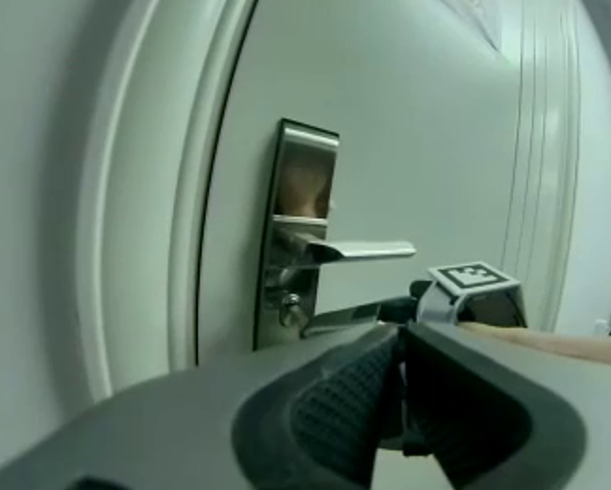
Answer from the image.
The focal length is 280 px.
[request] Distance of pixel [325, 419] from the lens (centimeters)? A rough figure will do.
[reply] 8
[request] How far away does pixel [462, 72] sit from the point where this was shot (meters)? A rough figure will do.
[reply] 0.37
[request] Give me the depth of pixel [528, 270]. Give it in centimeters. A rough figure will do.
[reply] 59
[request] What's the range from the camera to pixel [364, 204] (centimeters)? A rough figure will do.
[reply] 35
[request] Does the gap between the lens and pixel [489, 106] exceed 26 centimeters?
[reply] yes
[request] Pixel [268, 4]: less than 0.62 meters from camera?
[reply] yes
